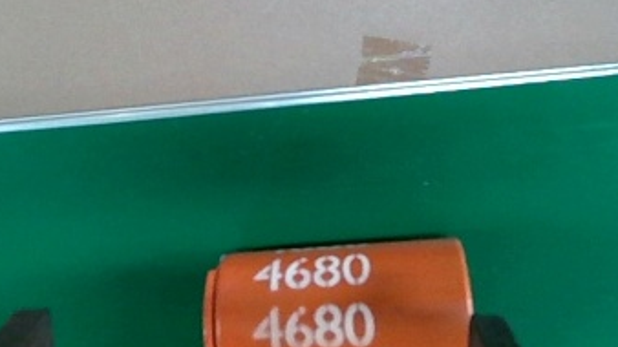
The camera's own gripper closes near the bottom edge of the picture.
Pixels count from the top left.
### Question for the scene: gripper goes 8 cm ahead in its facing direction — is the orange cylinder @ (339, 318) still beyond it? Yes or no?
No.

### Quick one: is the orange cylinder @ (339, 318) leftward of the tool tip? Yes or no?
No.

